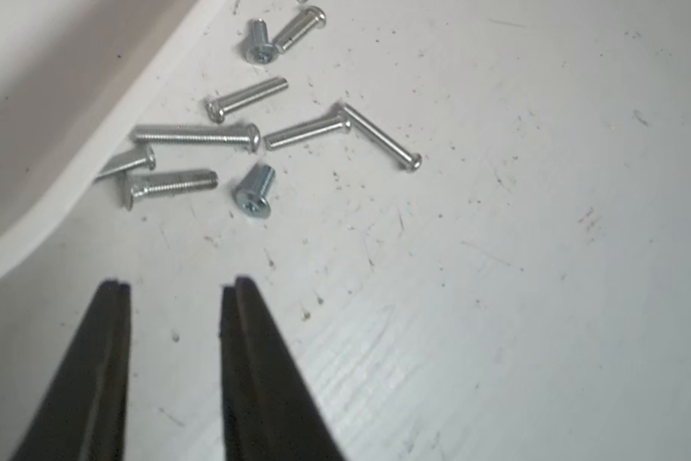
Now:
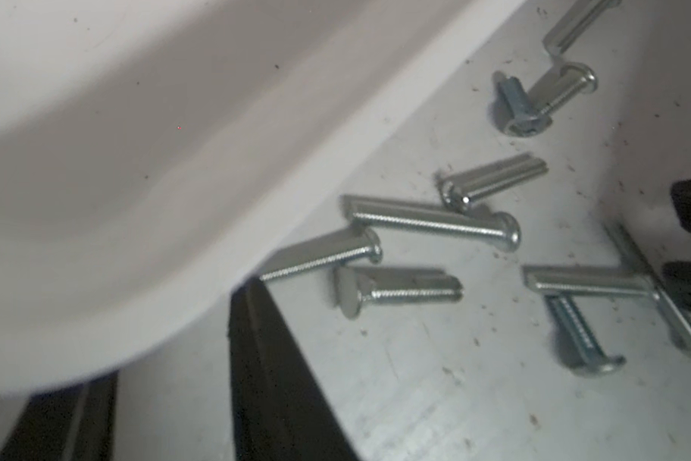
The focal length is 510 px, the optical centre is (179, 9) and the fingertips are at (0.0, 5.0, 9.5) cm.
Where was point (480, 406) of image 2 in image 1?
[232, 259]
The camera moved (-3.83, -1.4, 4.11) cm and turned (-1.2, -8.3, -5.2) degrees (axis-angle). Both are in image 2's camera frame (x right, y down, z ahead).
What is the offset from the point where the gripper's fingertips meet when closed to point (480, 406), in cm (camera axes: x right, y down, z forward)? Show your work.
In image 1: (232, 259)
Lens distortion: small
Corrected for the turn = (232, 259) rotated by (1.2, 8.3, 5.2) degrees = (284, 259)
Parallax in x = 284 - 480 = -196 px
Pixels from centre = 284 - 179 = 105 px
Depth = (focal length * move right - pixels from centre * move ahead) / parallax = (510 * (-3.83) - 105 * 4.11) / (-196) = (-1953.3 - 431.55) / (-196) = -2384.85 / (-196) = 12.2 cm
Right of the camera ≈ 7.3 cm
Down from the camera ≈ 9.0 cm
From the fingertips = (right, down, depth) - fingertips = (7.3, 9.0, 12.2) - (0.0, 5.0, 9.5) = (7.3, 4.0, 2.7) cm
If I closed now, would that point be between the fingertips? no
